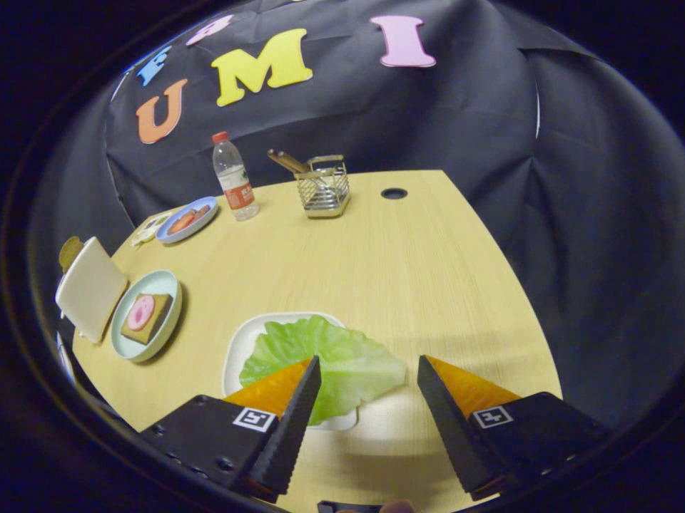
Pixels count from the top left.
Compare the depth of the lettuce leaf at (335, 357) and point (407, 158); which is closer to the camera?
The lettuce leaf at (335, 357).

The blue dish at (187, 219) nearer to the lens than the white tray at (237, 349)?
No.

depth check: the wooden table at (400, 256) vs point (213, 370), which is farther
The wooden table at (400, 256).

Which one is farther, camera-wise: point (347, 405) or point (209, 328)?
Point (209, 328).

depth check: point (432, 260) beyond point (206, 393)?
Yes.

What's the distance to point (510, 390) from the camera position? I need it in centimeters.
13.3 cm.

